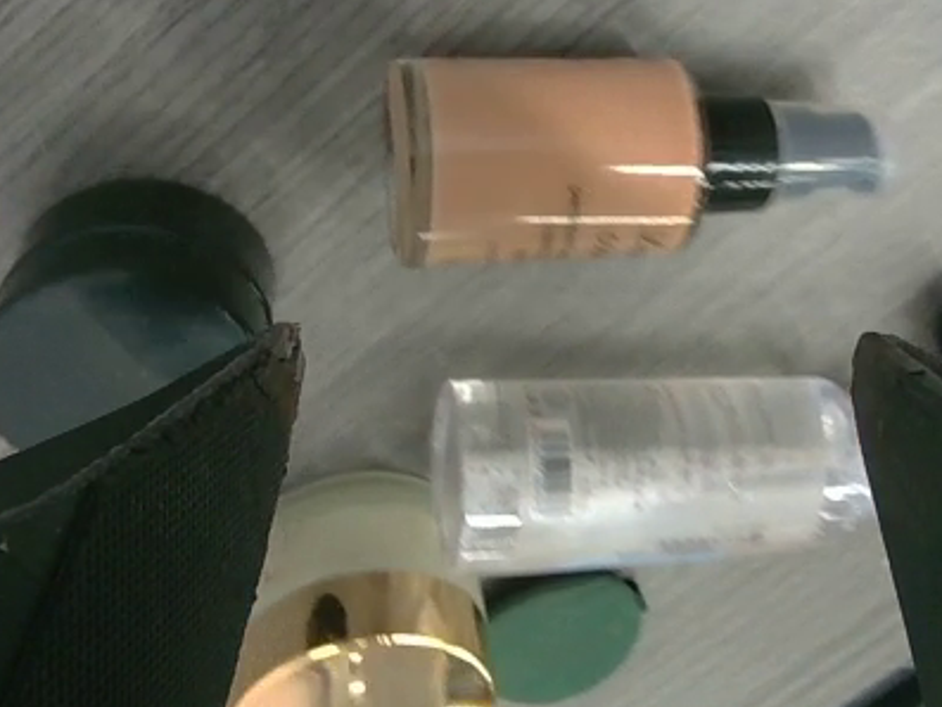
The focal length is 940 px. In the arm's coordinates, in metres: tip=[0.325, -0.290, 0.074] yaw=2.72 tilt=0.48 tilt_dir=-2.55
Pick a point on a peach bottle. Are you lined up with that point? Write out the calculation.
Peach bottle: at (546, 160)
Where the gripper would land: (520, 205)
Gap right in the picture ≈ -0.002 m
Gap up in the picture ≈ 0.024 m
Picture right, in the arm's axes = (cos(yaw), sin(yaw)) = (cos(2.72), sin(2.72)) = (-0.912, 0.409)
Picture up, in the arm's axes = (-sin(yaw), cos(yaw)) = (-0.409, -0.912)
Move = gap right × picture right + gap up × picture up = -0.002 × (-0.912, 0.409) + 0.024 × (-0.409, -0.912) = (-0.008, -0.023) m
Goal = tip + move = (0.325, -0.290) + (-0.008, -0.023) = (0.317, -0.313) m
Distance to move = √((-0.008)² + (-0.023)²) = 0.024 m
Lined up (within 0.02 m)? 0.024 ≥ 0.02, so no
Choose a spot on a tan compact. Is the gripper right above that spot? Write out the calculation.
Tan compact: at (354, 682)
Where the gripper would land: (520, 205)
Gap right in the picture ≈ -0.045 m
Gap up in the picture ≈ -0.083 m
Picture right, in the arm's axes = (cos(yaw), sin(yaw)) = (cos(2.72), sin(2.72)) = (-0.912, 0.409)
Picture up, in the arm's axes = (-sin(yaw), cos(yaw)) = (-0.409, -0.912)
Move = gap right × picture right + gap up × picture up = -0.045 × (-0.912, 0.409) + (-0.083) × (-0.409, -0.912) = (0.075, 0.057) m
Goal = tip + move = (0.325, -0.290) + (0.075, 0.057) = (0.400, -0.233) m
Distance to move = √(0.075² + 0.057²) = 0.094 m
Lined up (within 0.02 m)? 0.094 ≥ 0.02, so no
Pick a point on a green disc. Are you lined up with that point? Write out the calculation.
Green disc: at (561, 637)
Where the gripper would land: (520, 205)
Gap right in the picture ≈ 0.007 m
Gap up in the picture ≈ -0.132 m
Picture right, in the arm's axes = (cos(yaw), sin(yaw)) = (cos(2.72), sin(2.72)) = (-0.912, 0.409)
Picture up, in the arm's axes = (-sin(yaw), cos(yaw)) = (-0.409, -0.912)
Move = gap right × picture right + gap up × picture up = 0.007 × (-0.912, 0.409) + (-0.132) × (-0.409, -0.912) = (0.048, 0.123) m
Goal = tip + move = (0.325, -0.290) + (0.048, 0.123) = (0.373, -0.167) m
Distance to move = √(0.048² + 0.123²) = 0.132 m
Lined up (within 0.02 m)? 0.132 ≥ 0.02, so no
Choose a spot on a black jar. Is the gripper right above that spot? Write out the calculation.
Black jar: at (105, 307)
Where the gripper would land: (520, 205)
Gap right in the picture ≈ -0.073 m
Gap up in the picture ≈ 0.006 m (as if seen from straight overhead; perspective puts the point's pixel below the landing spot)
Picture right, in the arm's axes = (cos(yaw), sin(yaw)) = (cos(2.72), sin(2.72)) = (-0.912, 0.409)
Picture up, in the arm's axes = (-sin(yaw), cos(yaw)) = (-0.409, -0.912)
Move = gap right × picture right + gap up × picture up = -0.073 × (-0.912, 0.409) + 0.006 × (-0.409, -0.912) = (0.064, -0.035) m
Goal = tip + move = (0.325, -0.290) + (0.064, -0.035) = (0.389, -0.325) m
Distance to move = √(0.064² + (-0.035)²) = 0.073 m
Lined up (within 0.02 m)? 0.073 ≥ 0.02, so no
